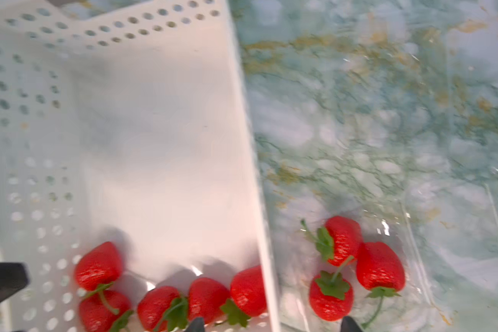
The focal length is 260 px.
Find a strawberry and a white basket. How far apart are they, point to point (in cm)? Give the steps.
Strawberry: pixel (99, 269), depth: about 25.3 cm
White basket: pixel (122, 155), depth: about 27.3 cm
Difference across the image: about 10.7 cm
Depth difference = 27.3 - 25.3 = 2.0 cm
Straight-line distance = sqrt(difference across the image^2 + depth difference^2) = sqrt(10.7^2 + 2.0^2) = 10.9 cm
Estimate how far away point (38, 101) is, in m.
0.254
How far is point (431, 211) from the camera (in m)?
0.241
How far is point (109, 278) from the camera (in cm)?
25.9
